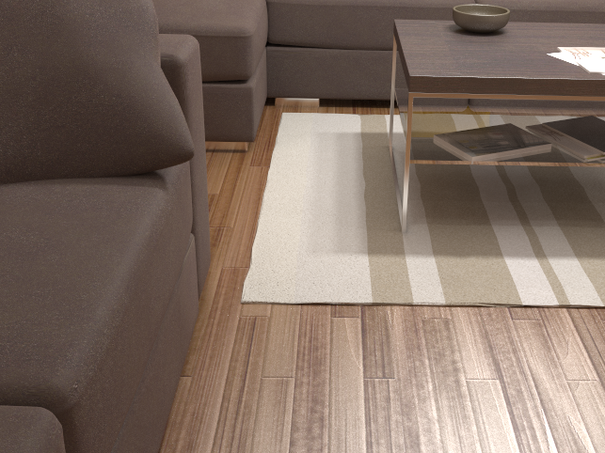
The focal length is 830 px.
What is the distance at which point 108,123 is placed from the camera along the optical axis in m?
1.82

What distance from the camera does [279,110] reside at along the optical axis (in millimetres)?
4080

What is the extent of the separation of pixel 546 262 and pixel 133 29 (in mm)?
1484

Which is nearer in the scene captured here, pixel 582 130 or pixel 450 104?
pixel 582 130

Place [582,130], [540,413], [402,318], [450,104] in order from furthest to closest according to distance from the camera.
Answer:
1. [450,104]
2. [582,130]
3. [402,318]
4. [540,413]

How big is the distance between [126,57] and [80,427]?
925mm

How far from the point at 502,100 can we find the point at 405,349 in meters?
1.50

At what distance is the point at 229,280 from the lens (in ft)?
8.42

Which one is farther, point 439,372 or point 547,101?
point 547,101

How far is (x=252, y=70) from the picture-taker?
3406mm

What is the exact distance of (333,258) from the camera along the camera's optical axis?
8.73ft

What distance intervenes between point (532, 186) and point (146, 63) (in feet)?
5.95

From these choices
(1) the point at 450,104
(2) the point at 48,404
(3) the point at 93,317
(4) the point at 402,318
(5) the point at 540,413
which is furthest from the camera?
(1) the point at 450,104

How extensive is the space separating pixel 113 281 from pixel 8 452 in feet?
1.43

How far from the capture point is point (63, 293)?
140 centimetres

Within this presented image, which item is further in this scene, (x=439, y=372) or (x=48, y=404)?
(x=439, y=372)

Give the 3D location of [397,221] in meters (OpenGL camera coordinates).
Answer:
(0.33, 0.02, -2.92)

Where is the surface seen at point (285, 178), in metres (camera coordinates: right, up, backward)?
(-0.07, 0.19, -3.28)

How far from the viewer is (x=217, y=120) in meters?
3.48

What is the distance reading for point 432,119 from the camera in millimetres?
3112

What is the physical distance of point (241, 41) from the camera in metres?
3.33

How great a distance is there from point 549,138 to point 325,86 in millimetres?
1432

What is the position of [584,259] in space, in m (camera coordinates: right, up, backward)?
(0.91, -0.11, -2.65)
